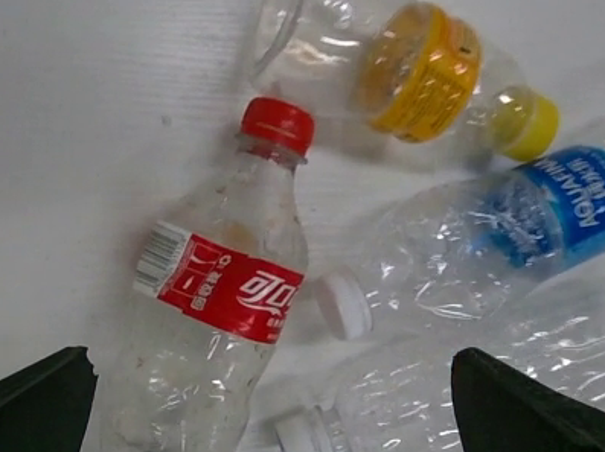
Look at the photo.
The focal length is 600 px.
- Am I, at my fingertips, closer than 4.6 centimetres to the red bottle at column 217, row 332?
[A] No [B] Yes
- [A]
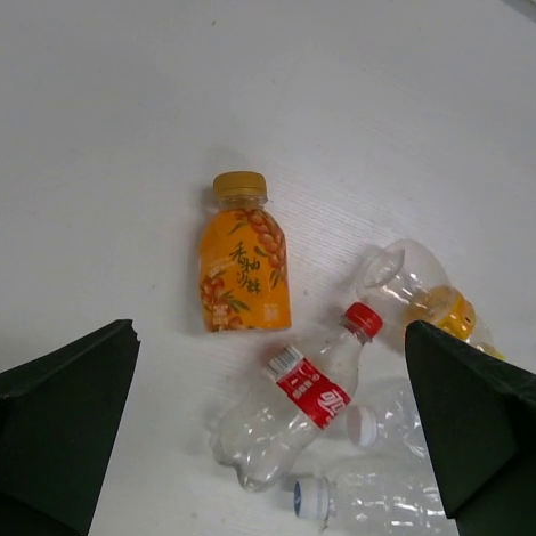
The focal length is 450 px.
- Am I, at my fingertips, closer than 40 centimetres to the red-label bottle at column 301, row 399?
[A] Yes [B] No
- [A]
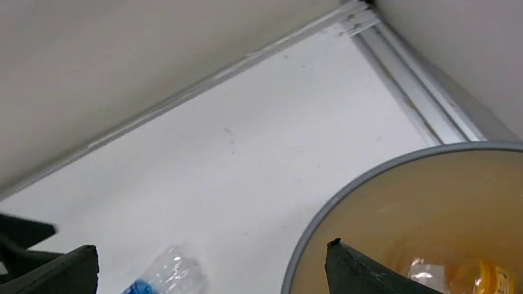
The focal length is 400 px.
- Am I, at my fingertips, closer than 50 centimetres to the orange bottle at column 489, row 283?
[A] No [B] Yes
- [B]
